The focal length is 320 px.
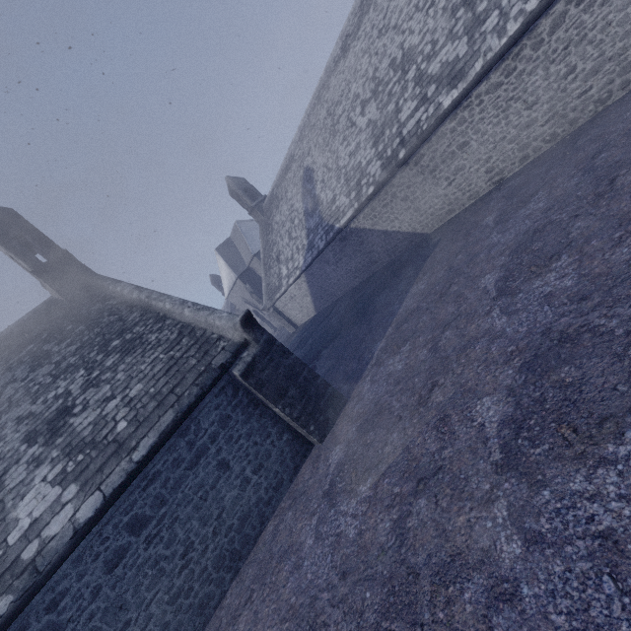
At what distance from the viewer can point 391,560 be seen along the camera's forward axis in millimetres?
3633

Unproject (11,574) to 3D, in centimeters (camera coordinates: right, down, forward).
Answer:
(-490, 417, 508)

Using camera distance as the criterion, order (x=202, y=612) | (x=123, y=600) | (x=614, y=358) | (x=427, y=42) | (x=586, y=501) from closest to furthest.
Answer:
(x=586, y=501) → (x=614, y=358) → (x=123, y=600) → (x=202, y=612) → (x=427, y=42)

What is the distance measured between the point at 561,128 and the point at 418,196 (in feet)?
14.9

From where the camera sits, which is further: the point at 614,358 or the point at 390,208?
the point at 390,208

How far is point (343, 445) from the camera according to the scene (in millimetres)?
6387

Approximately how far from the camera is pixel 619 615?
2025mm

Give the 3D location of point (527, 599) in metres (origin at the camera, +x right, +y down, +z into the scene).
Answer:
(1.64, 2.20, 2.44)

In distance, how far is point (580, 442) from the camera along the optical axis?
9.61 feet

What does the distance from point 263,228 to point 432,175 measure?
18.7m

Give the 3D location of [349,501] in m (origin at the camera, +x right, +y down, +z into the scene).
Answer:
(0.54, 2.94, 4.99)

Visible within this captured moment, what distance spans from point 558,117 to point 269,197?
2095 cm

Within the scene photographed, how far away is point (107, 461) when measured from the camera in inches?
238

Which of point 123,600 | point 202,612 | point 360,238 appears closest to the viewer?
point 123,600

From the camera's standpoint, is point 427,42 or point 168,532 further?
point 427,42

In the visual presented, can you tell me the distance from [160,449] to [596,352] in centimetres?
703

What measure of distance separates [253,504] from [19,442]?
5.43m

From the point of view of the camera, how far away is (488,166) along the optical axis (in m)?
10.1

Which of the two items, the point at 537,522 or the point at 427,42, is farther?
the point at 427,42

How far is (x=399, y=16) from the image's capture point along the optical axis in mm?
11656

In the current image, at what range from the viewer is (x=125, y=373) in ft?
25.1

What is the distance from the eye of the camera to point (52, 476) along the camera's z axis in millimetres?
6152

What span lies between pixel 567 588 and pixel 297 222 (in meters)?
20.1
